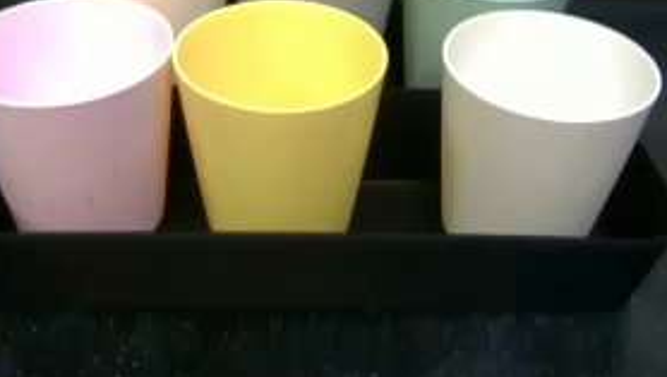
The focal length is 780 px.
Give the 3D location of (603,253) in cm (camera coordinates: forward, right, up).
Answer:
(27.4, 9.2, -2.1)

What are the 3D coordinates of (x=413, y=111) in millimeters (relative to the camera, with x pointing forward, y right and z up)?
(332, 34, 33)

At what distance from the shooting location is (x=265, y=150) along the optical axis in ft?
0.82

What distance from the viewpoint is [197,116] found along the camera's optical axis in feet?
0.83

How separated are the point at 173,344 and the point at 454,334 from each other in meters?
0.10

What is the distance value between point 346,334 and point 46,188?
4.61 inches

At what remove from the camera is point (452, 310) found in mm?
296

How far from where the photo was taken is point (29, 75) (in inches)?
10.98

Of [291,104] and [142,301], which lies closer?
[142,301]

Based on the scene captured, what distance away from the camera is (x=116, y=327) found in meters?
0.28

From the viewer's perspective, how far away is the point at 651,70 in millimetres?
269

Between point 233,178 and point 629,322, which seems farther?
point 629,322

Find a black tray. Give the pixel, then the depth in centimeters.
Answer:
(313, 270), 27.6 centimeters

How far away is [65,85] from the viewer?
289mm

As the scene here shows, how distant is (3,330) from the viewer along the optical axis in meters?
0.28

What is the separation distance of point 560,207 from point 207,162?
0.399ft

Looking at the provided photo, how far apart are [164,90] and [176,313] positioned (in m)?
0.08

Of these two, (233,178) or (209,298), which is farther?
(209,298)
